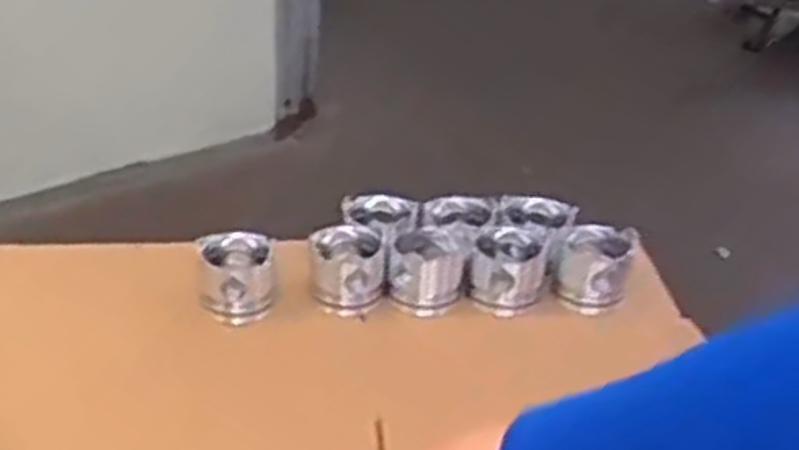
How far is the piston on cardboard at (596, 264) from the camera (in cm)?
136.1
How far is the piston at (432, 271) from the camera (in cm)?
136.8
